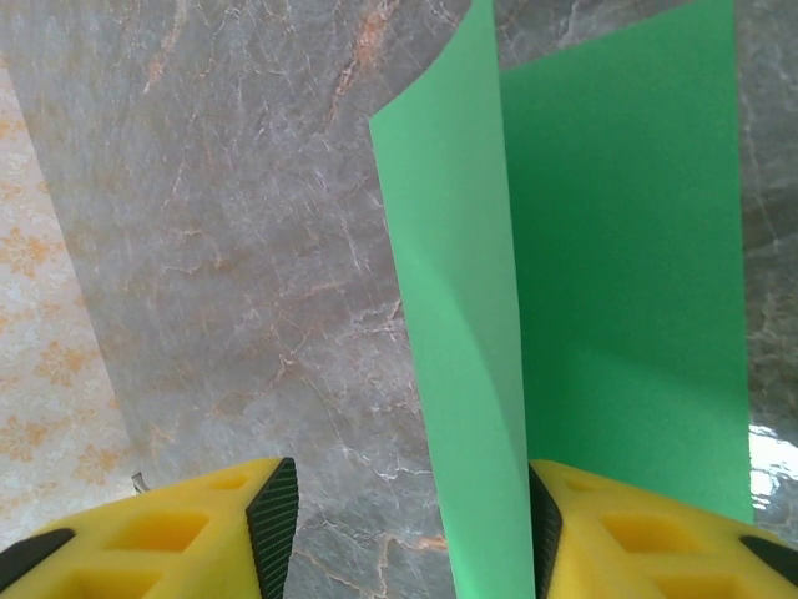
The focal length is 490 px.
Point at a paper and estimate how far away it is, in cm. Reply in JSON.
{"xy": [616, 127], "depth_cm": 10.0}
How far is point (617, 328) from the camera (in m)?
0.11
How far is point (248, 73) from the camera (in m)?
0.19
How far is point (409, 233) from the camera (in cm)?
14.4
